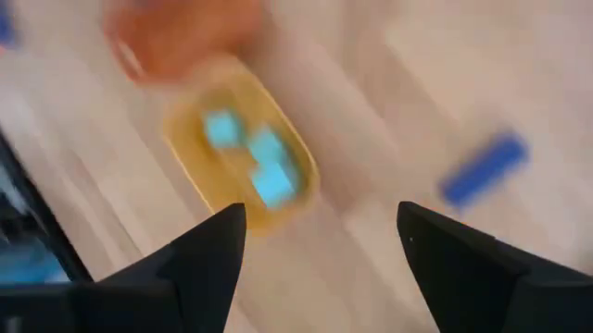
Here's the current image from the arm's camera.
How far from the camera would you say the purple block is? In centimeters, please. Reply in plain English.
Looks like 22 centimetres.

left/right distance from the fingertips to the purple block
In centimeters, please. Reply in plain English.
13 centimetres right to line up with the purple block.

